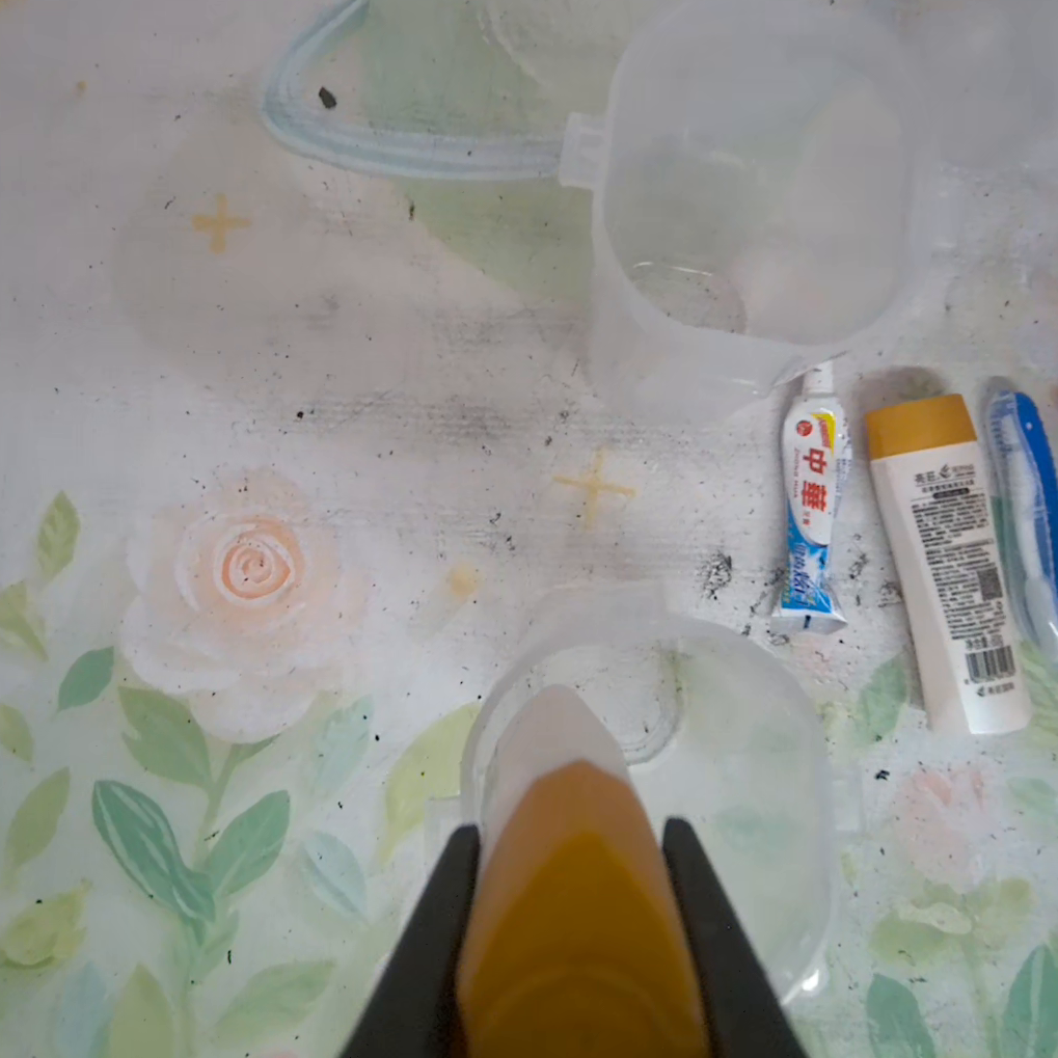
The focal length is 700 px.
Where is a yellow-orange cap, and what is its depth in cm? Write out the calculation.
Location: (921, 424)
Endpoints: (867, 435), (970, 416)
Size in pixels = sqrt((970 - 867)**2 + (435 - 416)**2) = 105 px
Actual size ~ 3.9 cm
Depth = focal length * actual size / size in pixels = 700 * 3.9 / 105 = 26.0 cm
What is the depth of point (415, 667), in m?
0.273
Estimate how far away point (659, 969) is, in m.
0.064
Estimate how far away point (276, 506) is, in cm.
27.8
